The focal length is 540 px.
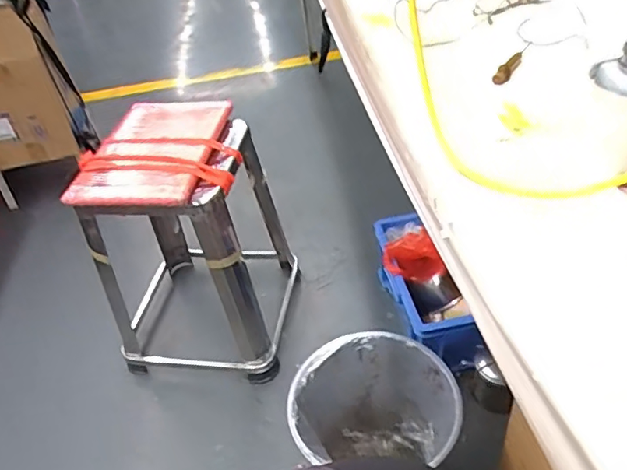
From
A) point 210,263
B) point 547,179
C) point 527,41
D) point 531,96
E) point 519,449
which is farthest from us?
point 210,263

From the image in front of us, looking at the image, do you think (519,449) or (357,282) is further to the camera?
(357,282)

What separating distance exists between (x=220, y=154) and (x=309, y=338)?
58.1cm

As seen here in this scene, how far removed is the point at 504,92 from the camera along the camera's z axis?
58.2cm

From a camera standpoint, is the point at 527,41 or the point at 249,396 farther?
the point at 249,396

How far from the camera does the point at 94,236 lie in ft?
3.63

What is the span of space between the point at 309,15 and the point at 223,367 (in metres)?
1.49

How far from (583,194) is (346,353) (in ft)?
1.99

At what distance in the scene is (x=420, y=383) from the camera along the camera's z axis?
99.2 cm

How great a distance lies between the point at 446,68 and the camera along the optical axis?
0.59 m

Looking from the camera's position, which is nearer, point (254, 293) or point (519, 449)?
point (519, 449)

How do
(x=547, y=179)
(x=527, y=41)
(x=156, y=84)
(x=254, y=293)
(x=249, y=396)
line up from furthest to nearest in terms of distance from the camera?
(x=156, y=84), (x=254, y=293), (x=249, y=396), (x=527, y=41), (x=547, y=179)

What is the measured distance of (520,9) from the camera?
2.432 ft

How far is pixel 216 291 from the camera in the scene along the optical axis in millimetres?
1556

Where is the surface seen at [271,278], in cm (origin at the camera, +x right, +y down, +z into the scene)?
(-11.6, 12.1, 149.5)

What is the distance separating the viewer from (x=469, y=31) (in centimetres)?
69.3

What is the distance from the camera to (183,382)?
135.4 centimetres

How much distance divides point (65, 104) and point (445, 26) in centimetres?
202.7

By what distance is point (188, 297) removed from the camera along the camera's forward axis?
60.92 inches

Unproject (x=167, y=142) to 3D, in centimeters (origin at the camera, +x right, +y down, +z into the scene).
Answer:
(-29.5, -18.8, 109.9)

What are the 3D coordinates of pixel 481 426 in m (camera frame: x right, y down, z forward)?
(0.354, 0.403, 1.142)

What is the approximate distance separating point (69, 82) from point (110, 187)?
5.781 ft

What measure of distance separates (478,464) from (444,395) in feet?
0.74
